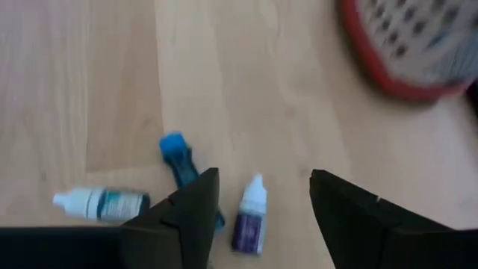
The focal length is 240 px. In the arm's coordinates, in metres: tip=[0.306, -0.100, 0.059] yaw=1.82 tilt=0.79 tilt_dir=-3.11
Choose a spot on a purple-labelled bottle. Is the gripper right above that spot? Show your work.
Purple-labelled bottle: pixel (249, 205)
Going straight down, the gripper lands at: (242, 194)
Error right in the image ≈ 0.003 m
Error up in the image ≈ -0.007 m
Image right, in the arm's axes = (cos(yaw), sin(yaw)) = (cos(1.82), sin(1.82)) = (-0.247, 0.969)
Image up, in the arm's axes = (-sin(yaw), cos(yaw)) = (-0.969, -0.247)
Move = error right * image right + error up * image up = 0.003 * (-0.247, 0.969) + (-0.007) * (-0.969, -0.247) = (0.006, 0.005) m
Goal = tip + move = (0.306, -0.100) + (0.006, 0.005) = (0.312, -0.095) m
Length of the move = sqrt(0.006^2 + 0.005^2) = 0.008 m
Lined up (within 0.02 m)? 0.008 < 0.02, so yes
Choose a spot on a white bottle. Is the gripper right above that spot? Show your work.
White bottle: pixel (101, 202)
Going straight down, the gripper lands at: (242, 194)
Error right in the image ≈ -0.076 m
Error up in the image ≈ -0.008 m
Image right, in the arm's axes = (cos(yaw), sin(yaw)) = (cos(1.82), sin(1.82)) = (-0.247, 0.969)
Image up, in the arm's axes = (-sin(yaw), cos(yaw)) = (-0.969, -0.247)
Move = error right * image right + error up * image up = -0.076 * (-0.247, 0.969) + (-0.008) * (-0.969, -0.247) = (0.027, -0.072) m
Goal = tip + move = (0.306, -0.100) + (0.027, -0.072) = (0.333, -0.172) m
Length of the move = sqrt(0.027^2 + (-0.072)^2) = 0.077 m
Lined up (within 0.02 m)? 0.077 >= 0.02, so no
